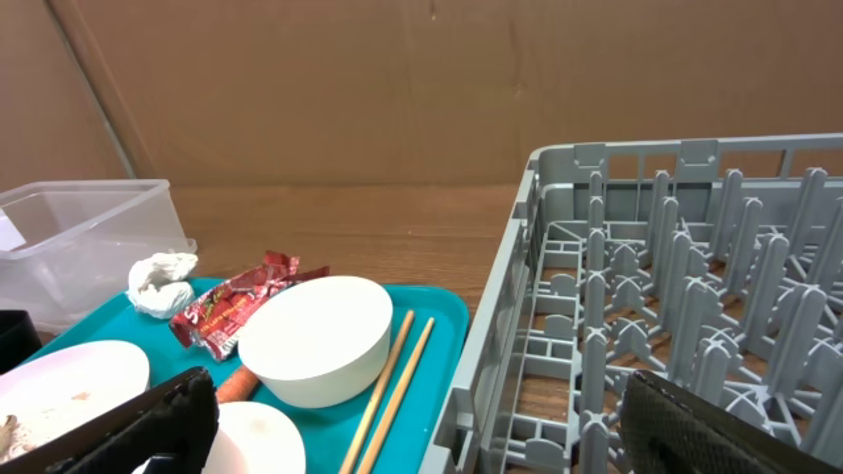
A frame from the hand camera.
<question>If a person nudged the bowl at (316, 339) into line with the gripper, toward which side of the image would they nudge it?</question>
<answer>right</answer>
<question>Does the bowl at (316, 339) appear to the left or to the right of the rack at (659, 303) in the frame?</question>
<answer>left</answer>
<question>Will the fingertips go beyond the bowl at (316, 339) if the gripper is pushed forward 40 centimetres?</question>
<answer>yep</answer>
